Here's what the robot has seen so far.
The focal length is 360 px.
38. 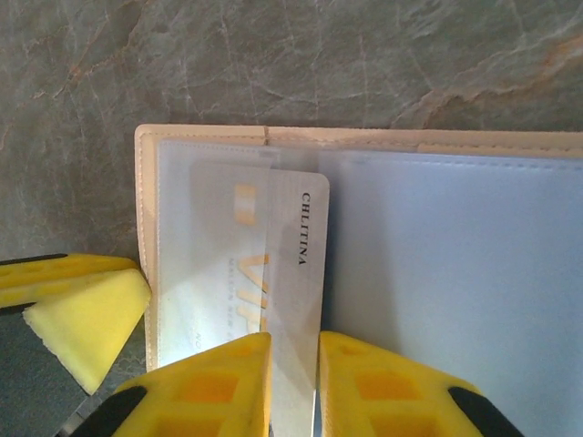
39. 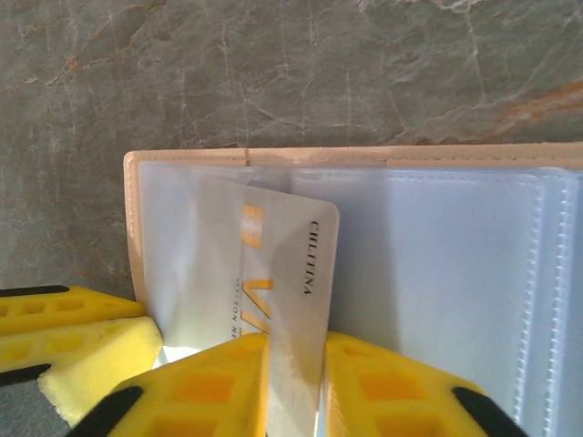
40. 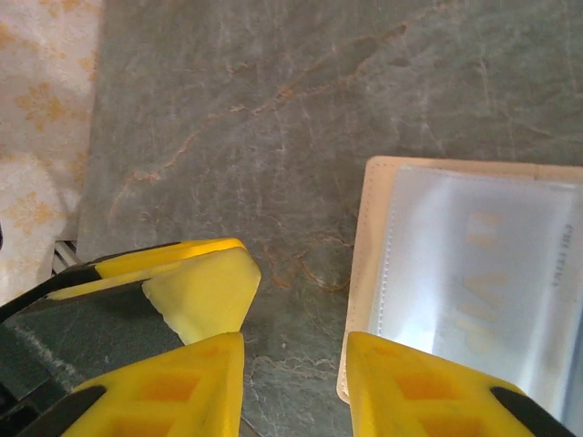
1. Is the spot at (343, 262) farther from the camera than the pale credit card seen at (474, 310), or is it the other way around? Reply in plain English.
Looking at the spot at (343, 262) and the pale credit card seen at (474, 310), the one further back is the spot at (343, 262).
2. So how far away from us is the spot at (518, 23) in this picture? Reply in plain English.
In this image, the depth of the spot at (518, 23) is roughly 11.7 cm.
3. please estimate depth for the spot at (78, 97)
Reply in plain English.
In this image, the depth of the spot at (78, 97) is roughly 48.3 cm.
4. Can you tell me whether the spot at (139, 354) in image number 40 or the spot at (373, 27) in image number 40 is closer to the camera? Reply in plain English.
When the spot at (139, 354) in image number 40 and the spot at (373, 27) in image number 40 are compared by distance to the camera, the closer is the spot at (139, 354) in image number 40.
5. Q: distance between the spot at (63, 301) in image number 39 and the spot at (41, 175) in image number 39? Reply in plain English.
The real-world distance between the spot at (63, 301) in image number 39 and the spot at (41, 175) in image number 39 is approximately 9.5 cm.
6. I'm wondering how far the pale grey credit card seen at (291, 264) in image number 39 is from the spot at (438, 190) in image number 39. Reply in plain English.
The spot at (438, 190) in image number 39 and the pale grey credit card seen at (291, 264) in image number 39 are 3.9 cm apart.
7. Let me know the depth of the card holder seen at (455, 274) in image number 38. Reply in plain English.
The range from the camera to the card holder seen at (455, 274) in image number 38 is 7.9 cm.
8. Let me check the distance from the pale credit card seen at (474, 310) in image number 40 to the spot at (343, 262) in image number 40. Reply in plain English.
Between the pale credit card seen at (474, 310) in image number 40 and the spot at (343, 262) in image number 40, the distance is 6.0 cm.
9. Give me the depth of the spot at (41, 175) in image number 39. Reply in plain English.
The distance between the lens and the spot at (41, 175) in image number 39 is 19.3 cm.
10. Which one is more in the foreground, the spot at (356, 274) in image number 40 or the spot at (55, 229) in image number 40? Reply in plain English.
Looking at the spot at (356, 274) in image number 40 and the spot at (55, 229) in image number 40, what sits nearer the lens is the spot at (356, 274) in image number 40.
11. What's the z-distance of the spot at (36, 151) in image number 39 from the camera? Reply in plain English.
The z-distance from the camera to the spot at (36, 151) in image number 39 is 19.5 cm.
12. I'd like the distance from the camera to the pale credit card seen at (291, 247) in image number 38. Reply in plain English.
The distance from the camera to the pale credit card seen at (291, 247) in image number 38 is 9.6 cm.
